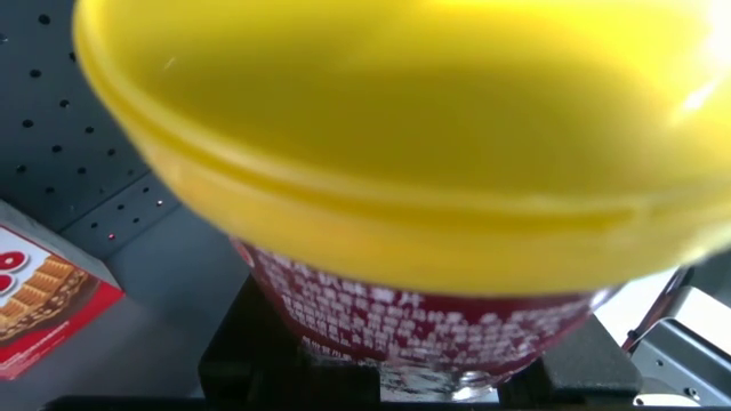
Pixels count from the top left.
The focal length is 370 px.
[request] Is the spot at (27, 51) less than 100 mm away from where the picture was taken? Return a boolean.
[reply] false
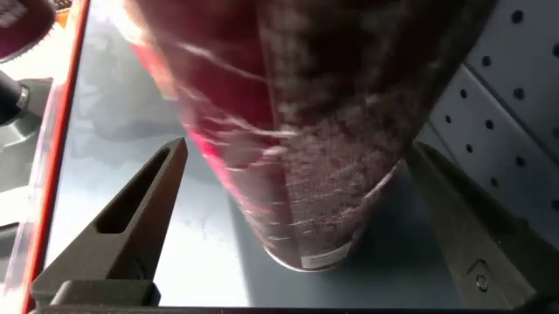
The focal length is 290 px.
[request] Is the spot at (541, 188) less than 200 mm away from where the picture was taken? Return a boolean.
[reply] true
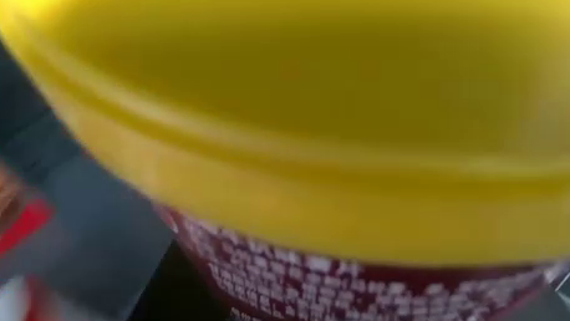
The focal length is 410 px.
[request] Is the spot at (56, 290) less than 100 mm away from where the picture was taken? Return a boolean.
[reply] false
